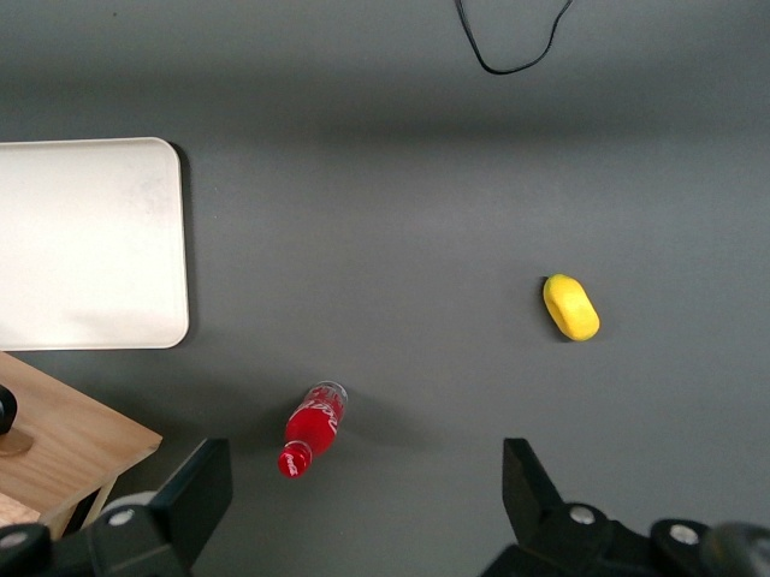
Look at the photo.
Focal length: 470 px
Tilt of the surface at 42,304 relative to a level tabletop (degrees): 1
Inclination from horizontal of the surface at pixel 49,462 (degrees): 87
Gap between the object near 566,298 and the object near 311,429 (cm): 26.6
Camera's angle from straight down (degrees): 5
